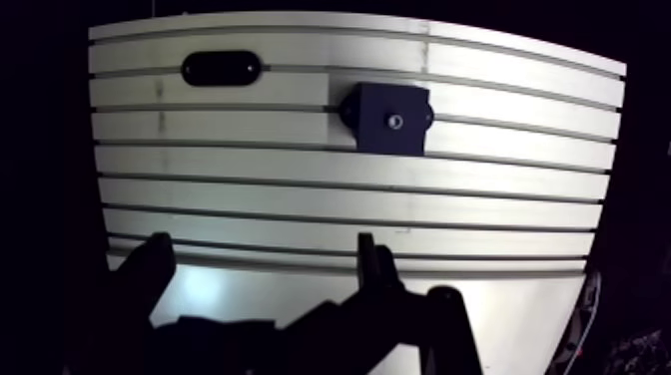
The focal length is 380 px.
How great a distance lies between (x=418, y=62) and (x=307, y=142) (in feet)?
0.57

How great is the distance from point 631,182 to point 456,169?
4.985 ft

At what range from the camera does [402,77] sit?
0.46 metres

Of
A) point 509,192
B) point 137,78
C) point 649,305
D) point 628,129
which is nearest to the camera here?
point 137,78

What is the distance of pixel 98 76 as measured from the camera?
460 millimetres

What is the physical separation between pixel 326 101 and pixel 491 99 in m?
0.22

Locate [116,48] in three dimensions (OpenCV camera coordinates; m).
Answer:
(-0.300, -0.209, 0.443)

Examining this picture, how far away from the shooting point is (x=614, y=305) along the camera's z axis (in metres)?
1.62

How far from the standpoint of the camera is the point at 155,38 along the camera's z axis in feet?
1.45

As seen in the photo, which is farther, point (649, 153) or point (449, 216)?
point (649, 153)

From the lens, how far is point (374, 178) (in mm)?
501

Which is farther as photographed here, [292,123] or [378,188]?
[378,188]

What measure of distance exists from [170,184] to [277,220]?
16.3 cm

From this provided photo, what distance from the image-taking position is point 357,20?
43.2 centimetres

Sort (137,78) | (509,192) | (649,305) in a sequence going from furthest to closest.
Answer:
(649,305) > (509,192) > (137,78)

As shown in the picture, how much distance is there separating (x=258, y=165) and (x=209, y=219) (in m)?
0.11

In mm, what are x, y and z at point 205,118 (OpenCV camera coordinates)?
(-166, -105, 477)

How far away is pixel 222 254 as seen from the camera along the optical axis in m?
0.55

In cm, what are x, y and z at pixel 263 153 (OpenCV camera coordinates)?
(-8.9, -5.9, 49.2)

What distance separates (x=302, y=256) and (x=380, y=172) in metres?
0.17

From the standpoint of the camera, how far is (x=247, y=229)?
529mm

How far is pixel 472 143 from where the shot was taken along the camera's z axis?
0.48 m

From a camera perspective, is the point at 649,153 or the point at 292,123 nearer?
the point at 292,123
